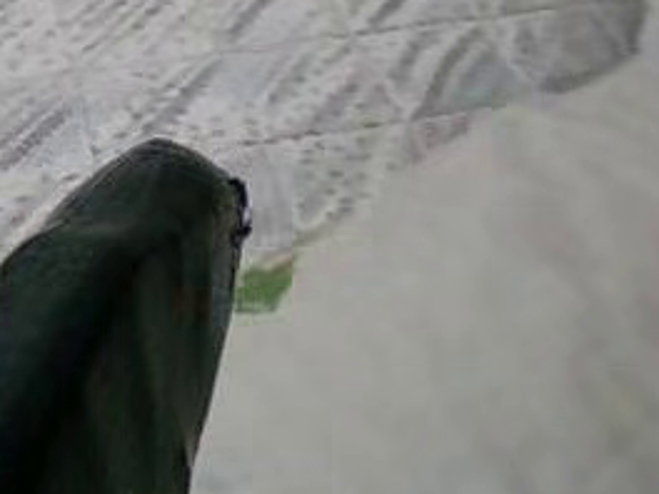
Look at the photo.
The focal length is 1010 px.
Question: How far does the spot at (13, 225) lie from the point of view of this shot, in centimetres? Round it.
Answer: Estimated at 59 cm.

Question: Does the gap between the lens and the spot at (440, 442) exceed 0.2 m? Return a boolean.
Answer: true

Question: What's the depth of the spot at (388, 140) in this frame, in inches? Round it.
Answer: Somewhere near 25 in.

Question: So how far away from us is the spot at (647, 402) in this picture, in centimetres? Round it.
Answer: Approximately 32 cm.

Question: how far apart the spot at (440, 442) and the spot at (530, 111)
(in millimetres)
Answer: Approximately 193 mm.

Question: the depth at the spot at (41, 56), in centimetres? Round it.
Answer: 69 cm or so.

